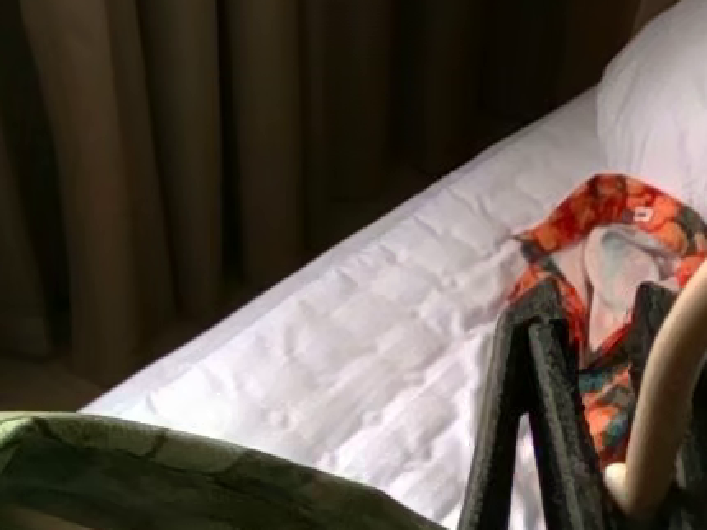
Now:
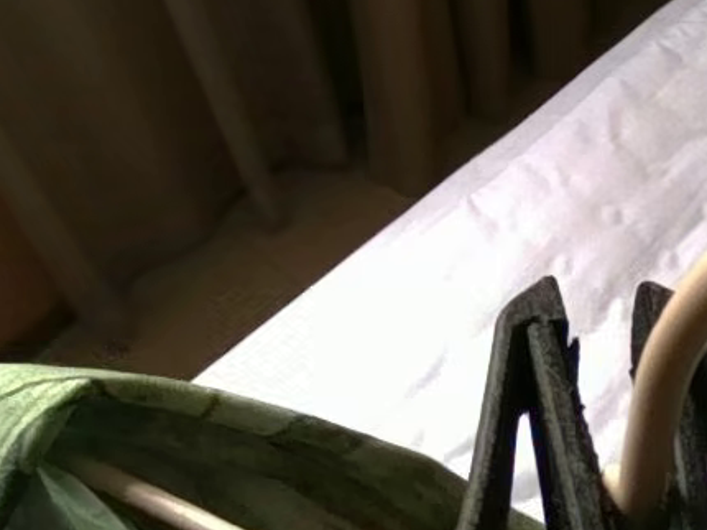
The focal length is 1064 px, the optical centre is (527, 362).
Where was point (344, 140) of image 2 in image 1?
[49, 333]
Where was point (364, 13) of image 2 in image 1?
[76, 214]
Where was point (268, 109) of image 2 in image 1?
out of view
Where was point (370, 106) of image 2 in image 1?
[77, 300]
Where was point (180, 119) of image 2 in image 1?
out of view
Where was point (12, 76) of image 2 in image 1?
out of view
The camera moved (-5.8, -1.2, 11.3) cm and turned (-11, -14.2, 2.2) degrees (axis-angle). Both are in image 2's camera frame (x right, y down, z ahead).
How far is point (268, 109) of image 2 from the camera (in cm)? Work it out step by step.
In image 1: out of view, so can't triangulate
Depth by eye ≈ 194.1 cm
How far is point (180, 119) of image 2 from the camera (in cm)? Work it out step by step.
In image 1: out of view, so can't triangulate
Depth by eye ≈ 188.6 cm
